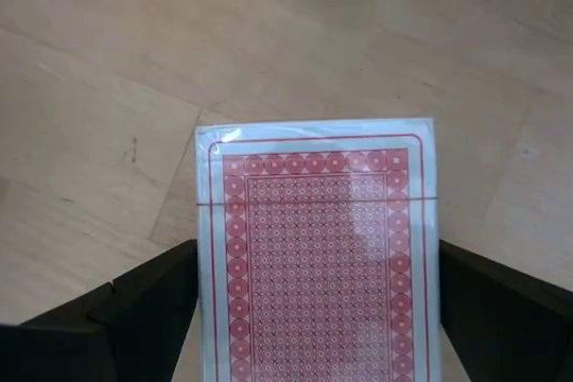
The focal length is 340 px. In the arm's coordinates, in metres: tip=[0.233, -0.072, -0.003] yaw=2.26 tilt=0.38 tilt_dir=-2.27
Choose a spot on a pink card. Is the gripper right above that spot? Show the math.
Pink card: at (317, 245)
Where the gripper would land: (309, 251)
Error right in the image ≈ 0.002 m
Error up in the image ≈ 0.004 m
Image right, in the arm's axes = (cos(yaw), sin(yaw)) = (cos(2.26), sin(2.26)) = (-0.636, 0.772)
Image up, in the arm's axes = (-sin(yaw), cos(yaw)) = (-0.772, -0.636)
Move = error right * image right + error up * image up = 0.002 * (-0.636, 0.772) + 0.004 * (-0.772, -0.636) = (-0.004, -0.001) m
New position = tip + move = (0.233, -0.072) + (-0.004, -0.001) = (0.229, -0.073) m
Length of the move = sqrt((-0.004)^2 + (-0.001)^2) = 0.004 m
Lined up (within 0.02 m)? 0.004 < 0.02, so yes
